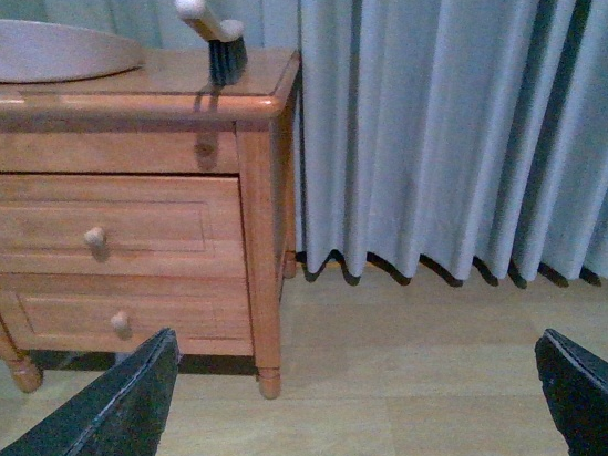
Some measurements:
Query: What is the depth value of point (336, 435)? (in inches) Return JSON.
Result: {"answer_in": 27.1}
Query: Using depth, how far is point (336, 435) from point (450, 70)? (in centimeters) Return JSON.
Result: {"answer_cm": 66.7}
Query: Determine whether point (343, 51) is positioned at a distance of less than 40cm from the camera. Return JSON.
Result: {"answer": false}
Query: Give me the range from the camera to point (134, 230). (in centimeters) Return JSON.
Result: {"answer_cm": 57.6}
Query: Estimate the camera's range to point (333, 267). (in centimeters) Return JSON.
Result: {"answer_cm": 112.6}
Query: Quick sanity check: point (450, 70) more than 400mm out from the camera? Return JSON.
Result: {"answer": true}
